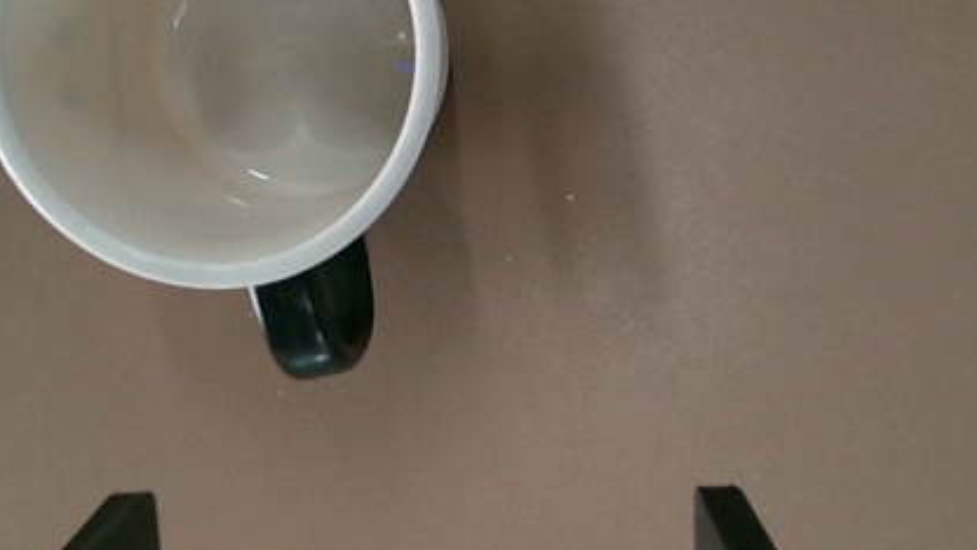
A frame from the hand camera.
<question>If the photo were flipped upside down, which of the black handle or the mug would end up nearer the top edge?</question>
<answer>the black handle</answer>
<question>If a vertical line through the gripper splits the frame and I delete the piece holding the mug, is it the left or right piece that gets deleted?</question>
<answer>left</answer>
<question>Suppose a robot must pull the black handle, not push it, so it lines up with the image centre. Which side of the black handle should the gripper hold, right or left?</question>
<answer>right</answer>
